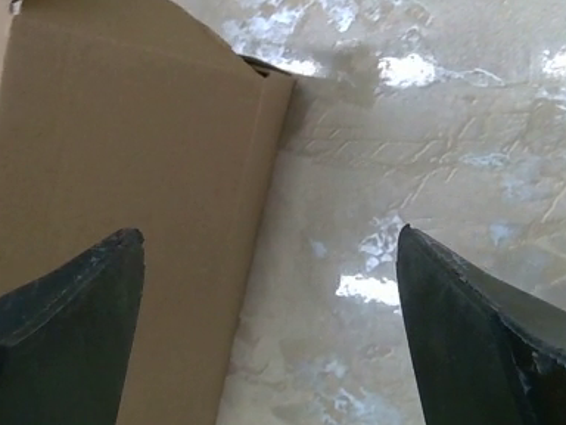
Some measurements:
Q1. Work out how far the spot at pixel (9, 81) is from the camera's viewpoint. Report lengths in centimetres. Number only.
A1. 14.4

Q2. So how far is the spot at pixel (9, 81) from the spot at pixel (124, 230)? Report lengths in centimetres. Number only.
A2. 4.9

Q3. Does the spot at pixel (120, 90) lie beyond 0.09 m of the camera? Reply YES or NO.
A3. YES.

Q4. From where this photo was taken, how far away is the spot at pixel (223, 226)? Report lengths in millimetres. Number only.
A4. 226

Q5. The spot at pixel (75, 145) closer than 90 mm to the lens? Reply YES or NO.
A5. NO.

